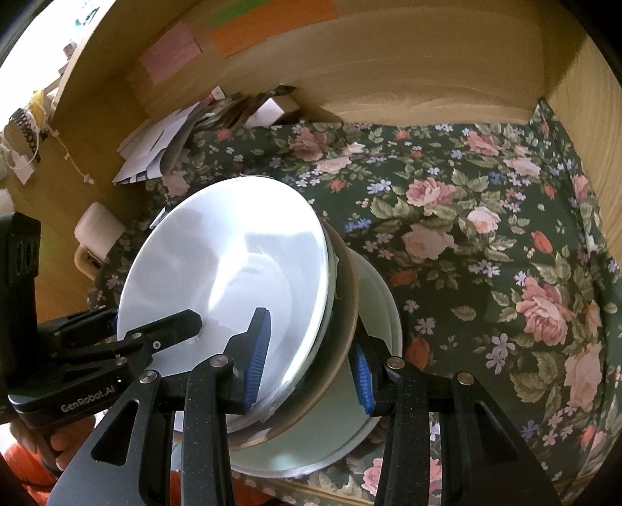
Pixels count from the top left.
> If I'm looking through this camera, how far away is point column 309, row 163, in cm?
I'd say 33.4cm.
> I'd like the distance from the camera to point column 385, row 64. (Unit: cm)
Roughly 25.1cm.
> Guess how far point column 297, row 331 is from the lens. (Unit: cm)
That's 12.0cm.
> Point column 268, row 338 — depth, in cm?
Around 10.8cm.
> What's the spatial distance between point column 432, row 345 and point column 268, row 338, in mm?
Approximately 112mm.
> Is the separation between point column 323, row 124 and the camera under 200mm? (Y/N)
N.
